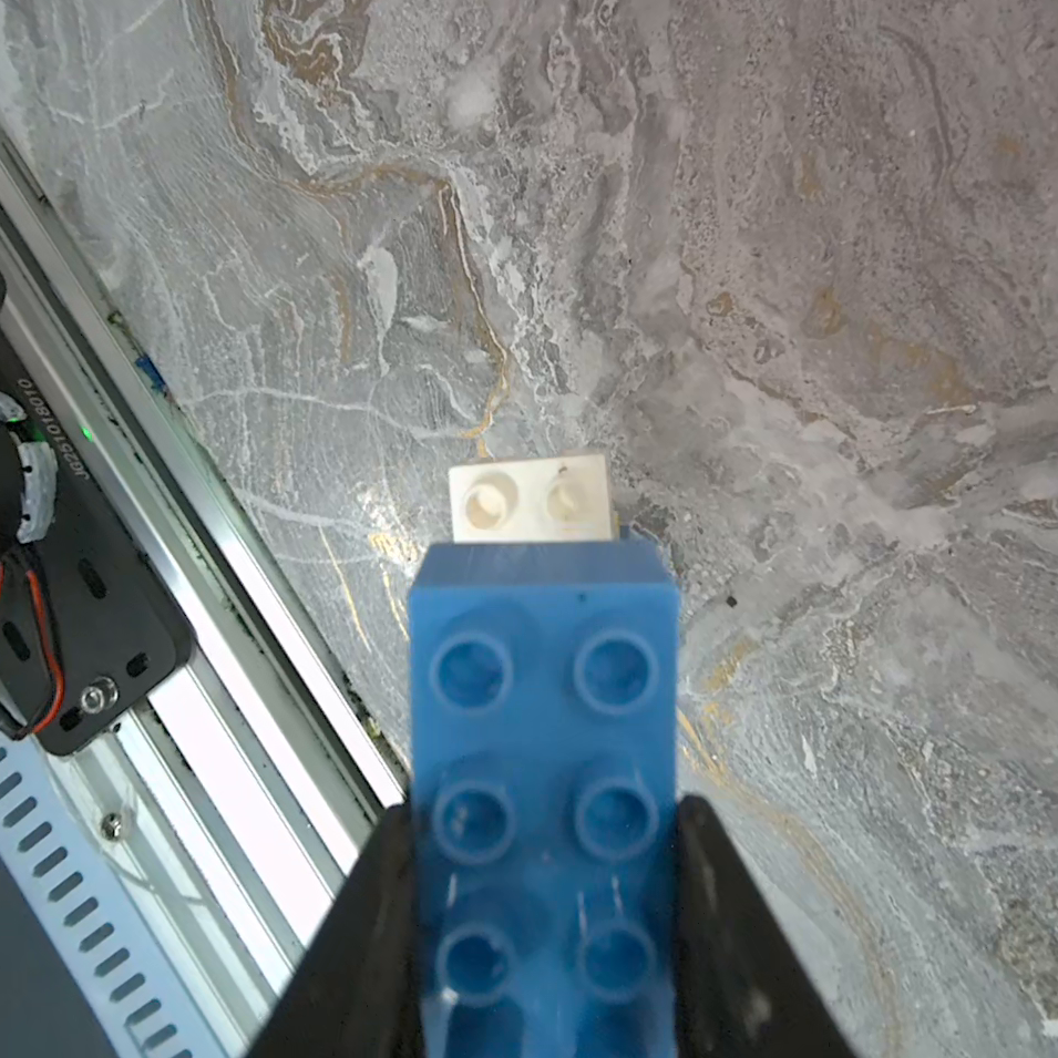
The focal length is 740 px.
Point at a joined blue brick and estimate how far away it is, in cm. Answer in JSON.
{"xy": [544, 632], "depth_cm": 8.6}
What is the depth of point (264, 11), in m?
0.273
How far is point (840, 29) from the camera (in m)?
0.246
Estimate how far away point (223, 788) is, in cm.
28.4
